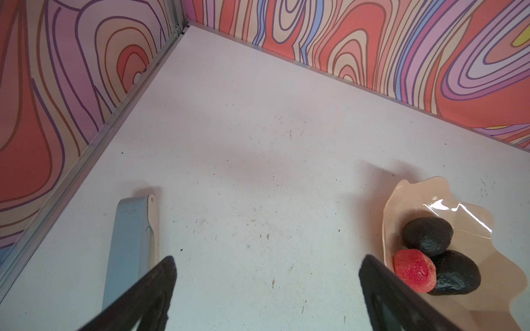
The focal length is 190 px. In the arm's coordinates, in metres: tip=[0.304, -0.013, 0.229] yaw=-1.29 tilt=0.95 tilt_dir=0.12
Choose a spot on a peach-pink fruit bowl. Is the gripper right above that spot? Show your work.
Peach-pink fruit bowl: pixel (402, 197)
Spot straight below the gripper: (234, 265)
Error right in the picture ≈ 0.308 m
Error up in the picture ≈ 0.103 m
Picture right, in the arm's axes = (cos(yaw), sin(yaw)) = (cos(-1.29), sin(-1.29)) = (0.277, -0.961)
Picture up, in the arm's axes = (-sin(yaw), cos(yaw)) = (0.961, 0.277)
Move = error right × picture right + error up × picture up = 0.308 × (0.277, -0.961) + 0.103 × (0.961, 0.277) = (0.184, -0.267) m
Target = tip + move = (0.304, -0.013) + (0.184, -0.267) = (0.488, -0.280) m
Length of the move = √(0.184² + (-0.267)²) = 0.324 m
Lined up (within 0.02 m)? 0.324 ≥ 0.02, so no
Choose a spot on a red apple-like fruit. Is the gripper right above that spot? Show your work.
Red apple-like fruit: pixel (414, 271)
Spot straight below the gripper: (234, 265)
Error right in the picture ≈ 0.272 m
Error up in the picture ≈ -0.011 m
Picture right, in the arm's axes = (cos(yaw), sin(yaw)) = (cos(-1.29), sin(-1.29)) = (0.277, -0.961)
Picture up, in the arm's axes = (-sin(yaw), cos(yaw)) = (0.961, 0.277)
Move = error right × picture right + error up × picture up = 0.272 × (0.277, -0.961) + (-0.011) × (0.961, 0.277) = (0.065, -0.264) m
Target = tip + move = (0.304, -0.013) + (0.065, -0.264) = (0.369, -0.277) m
Length of the move = √(0.065² + (-0.264)²) = 0.272 m
Lined up (within 0.02 m)? 0.272 ≥ 0.02, so no
